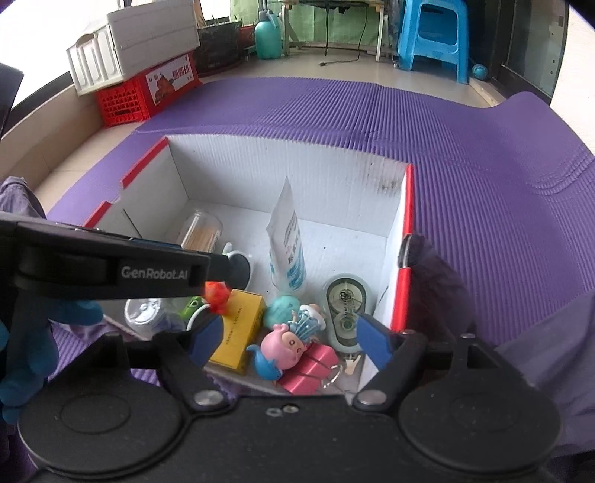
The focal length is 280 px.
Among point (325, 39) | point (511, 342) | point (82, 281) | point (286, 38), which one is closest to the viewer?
point (82, 281)

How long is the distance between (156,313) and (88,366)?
14.5cm

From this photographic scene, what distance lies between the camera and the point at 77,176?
1.756ft

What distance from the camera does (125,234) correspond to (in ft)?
0.879

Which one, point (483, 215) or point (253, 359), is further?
point (483, 215)

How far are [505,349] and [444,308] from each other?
82 millimetres

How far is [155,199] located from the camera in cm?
30.6

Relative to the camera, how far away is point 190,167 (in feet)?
1.061

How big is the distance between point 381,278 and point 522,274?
0.732ft

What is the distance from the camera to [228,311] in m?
0.238

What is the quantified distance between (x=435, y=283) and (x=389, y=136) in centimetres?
37.5

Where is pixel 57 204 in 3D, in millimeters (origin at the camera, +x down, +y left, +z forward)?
(-113, 539, 455)

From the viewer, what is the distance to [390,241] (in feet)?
0.899

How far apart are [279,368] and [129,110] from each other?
0.894 m

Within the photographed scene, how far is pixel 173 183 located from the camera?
1.095ft

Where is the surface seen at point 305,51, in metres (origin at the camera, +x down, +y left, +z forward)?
(-1.105, -0.070, 1.222)

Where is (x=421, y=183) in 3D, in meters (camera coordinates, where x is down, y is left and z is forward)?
(-0.116, -0.213, 0.412)

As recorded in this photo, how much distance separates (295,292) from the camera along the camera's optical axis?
0.260 m

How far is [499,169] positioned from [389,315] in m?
0.511

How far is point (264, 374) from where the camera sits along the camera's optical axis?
0.213 m

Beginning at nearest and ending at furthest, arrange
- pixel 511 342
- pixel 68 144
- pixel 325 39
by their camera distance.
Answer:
pixel 511 342, pixel 68 144, pixel 325 39

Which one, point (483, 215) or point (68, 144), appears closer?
point (483, 215)

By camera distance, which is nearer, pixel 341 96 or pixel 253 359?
pixel 253 359
